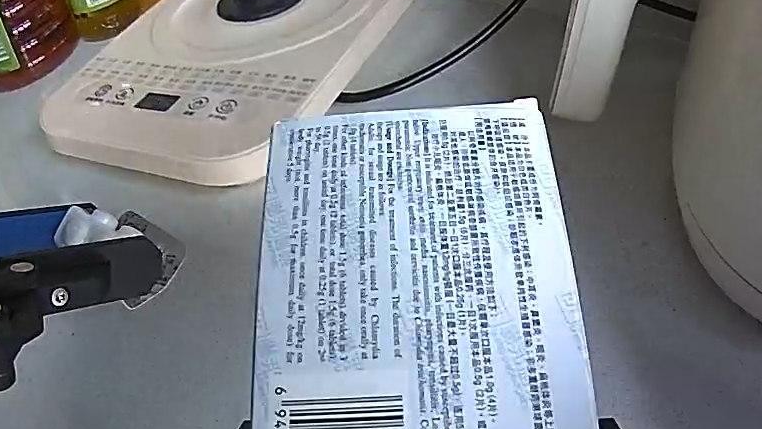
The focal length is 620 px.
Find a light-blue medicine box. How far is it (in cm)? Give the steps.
Position in the image: (420, 343)
Edges: (252, 372), (587, 345)
Apparent span = sqrt((587 - 252)^2 + (372 - 345)^2) = 336 px
Actual span ≈ 6.2 cm
Distance from the camera = focal length * actual span / apparent span = 620 * 6.2 / 336 = 11.4 cm
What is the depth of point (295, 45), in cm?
30.9
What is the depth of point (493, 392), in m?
0.107
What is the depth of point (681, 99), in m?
0.255
